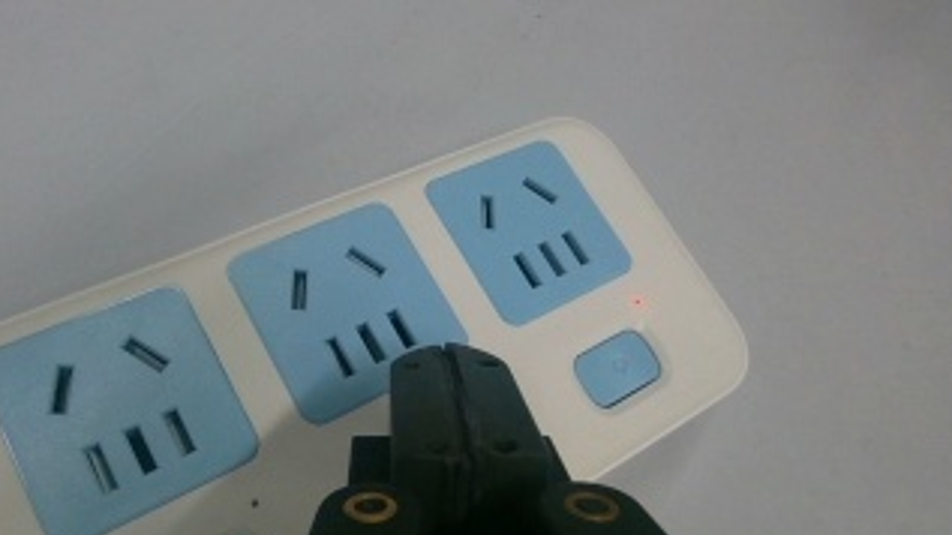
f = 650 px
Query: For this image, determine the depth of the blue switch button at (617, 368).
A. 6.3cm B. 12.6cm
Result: B.
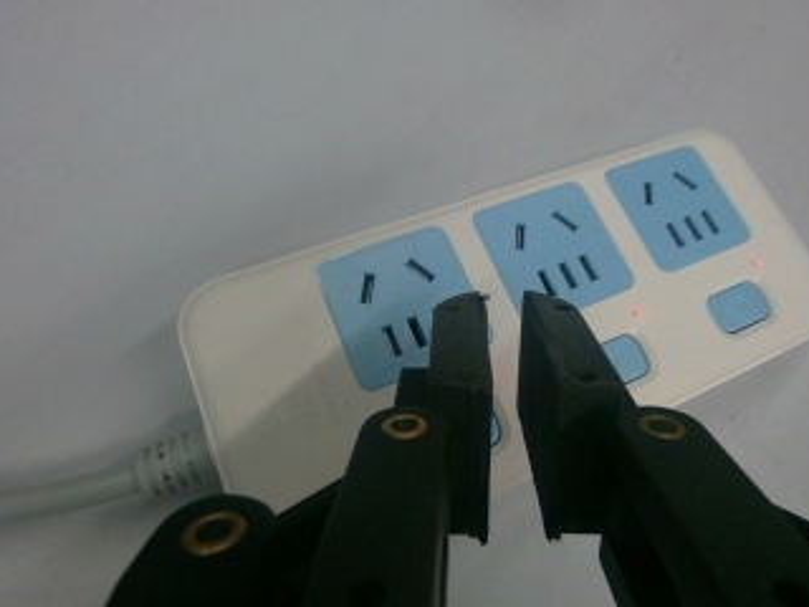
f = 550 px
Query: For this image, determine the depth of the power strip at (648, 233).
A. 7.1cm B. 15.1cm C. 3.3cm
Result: B.
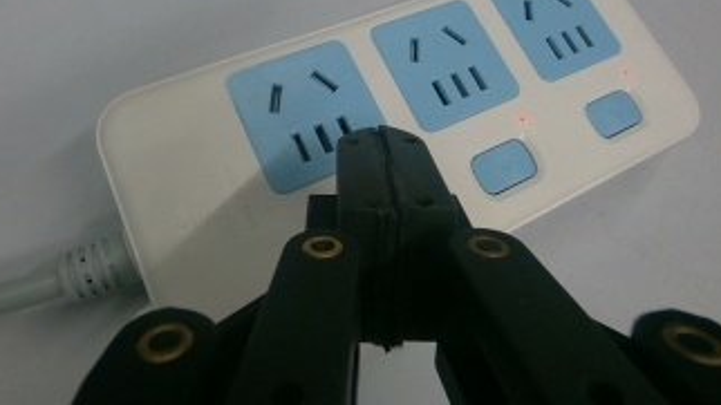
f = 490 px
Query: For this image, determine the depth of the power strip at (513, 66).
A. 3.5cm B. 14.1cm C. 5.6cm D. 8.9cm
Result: B.
